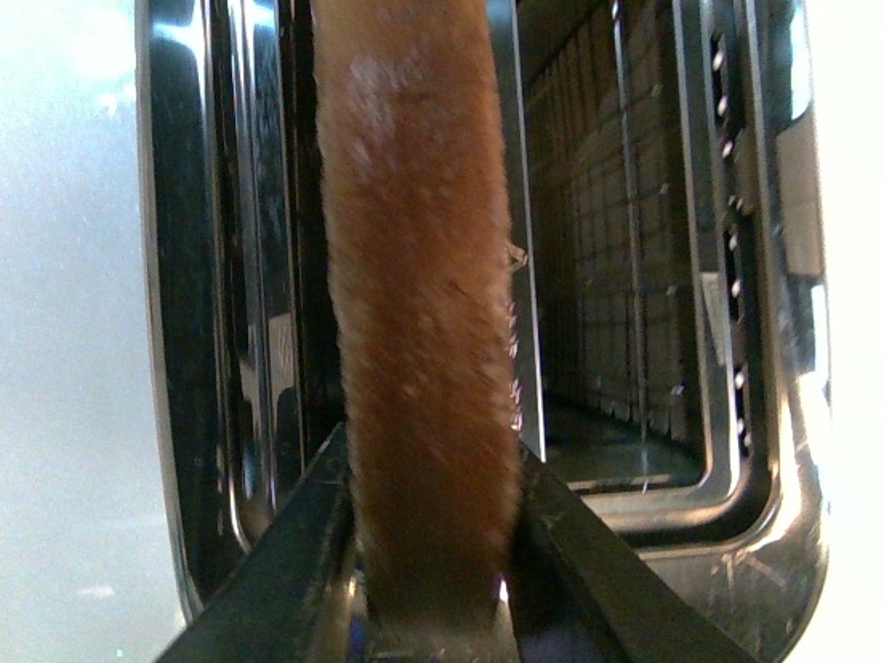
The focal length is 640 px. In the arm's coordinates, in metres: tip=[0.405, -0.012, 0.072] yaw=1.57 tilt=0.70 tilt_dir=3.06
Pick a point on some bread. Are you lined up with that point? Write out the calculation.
Bread: pixel (412, 268)
Spot straight below the gripper: (421, 448)
Gap right in the image ≈ -0.006 m
Gap up in the image ≈ 0.021 m
Image right, in the arm's axes = (cos(yaw), sin(yaw)) = (cos(1.57), sin(1.57)) = (0.001, 1.000)
Image up, in the arm's axes = (-sin(yaw), cos(yaw)) = (-1.000, 0.001)
Move = gap right × image right + gap up × image up = -0.006 × (0.001, 1.000) + 0.021 × (-1.000, 0.001) = (-0.021, -0.006) m
Target = tip + move = (0.405, -0.012) + (-0.021, -0.006) = (0.384, -0.018) m
Distance to move = √((-0.021)² + (-0.006)²) = 0.022 m
Lined up (within 0.02 m)? 0.022 ≥ 0.02, so no
